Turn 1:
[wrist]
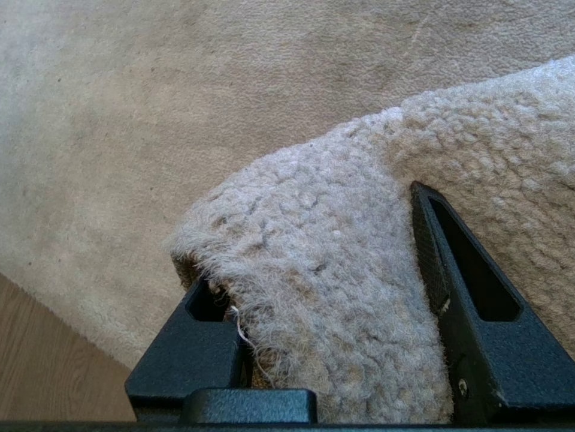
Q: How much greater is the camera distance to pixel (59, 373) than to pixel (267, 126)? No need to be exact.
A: Around 11 centimetres deeper.
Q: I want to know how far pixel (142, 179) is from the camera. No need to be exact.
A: Close to 58 centimetres.
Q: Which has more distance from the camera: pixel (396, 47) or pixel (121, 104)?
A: Pixel (121, 104) is farther.
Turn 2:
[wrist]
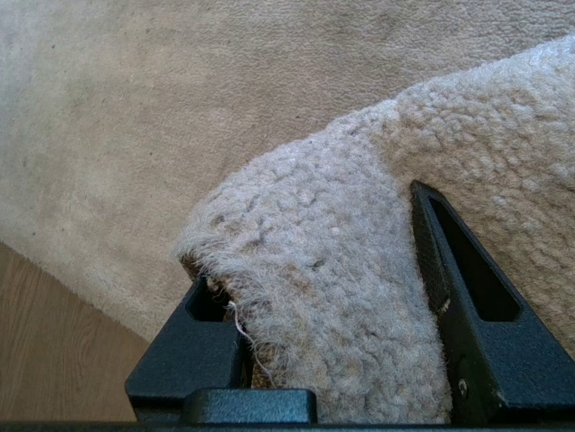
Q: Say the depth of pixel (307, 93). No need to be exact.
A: Approximately 42 centimetres.
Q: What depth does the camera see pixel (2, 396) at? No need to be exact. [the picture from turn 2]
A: 67 centimetres or so.
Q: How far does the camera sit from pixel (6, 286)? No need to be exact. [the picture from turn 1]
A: Roughly 72 centimetres from the viewpoint.
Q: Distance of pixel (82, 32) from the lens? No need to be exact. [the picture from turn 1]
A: Approximately 79 centimetres.
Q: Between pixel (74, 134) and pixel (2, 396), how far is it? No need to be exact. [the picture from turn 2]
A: 46 centimetres or so.
